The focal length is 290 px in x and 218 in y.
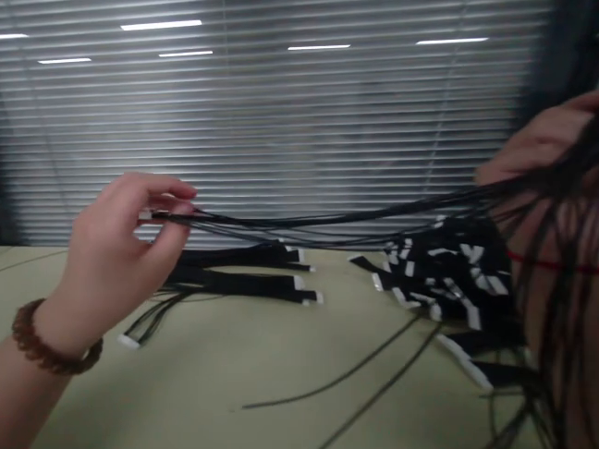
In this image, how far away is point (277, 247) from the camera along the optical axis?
1.946ft

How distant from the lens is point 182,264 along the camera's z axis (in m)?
0.501

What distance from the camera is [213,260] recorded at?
0.524 metres

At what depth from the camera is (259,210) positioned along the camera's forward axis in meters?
0.708

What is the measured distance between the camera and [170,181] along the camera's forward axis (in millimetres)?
161

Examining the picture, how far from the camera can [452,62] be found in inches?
20.47

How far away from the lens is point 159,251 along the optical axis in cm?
16.8

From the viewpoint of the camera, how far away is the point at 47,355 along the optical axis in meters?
0.144

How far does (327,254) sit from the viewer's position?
1.990 ft

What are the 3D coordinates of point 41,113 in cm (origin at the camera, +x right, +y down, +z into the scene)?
(-49.4, -28.2, 42.5)
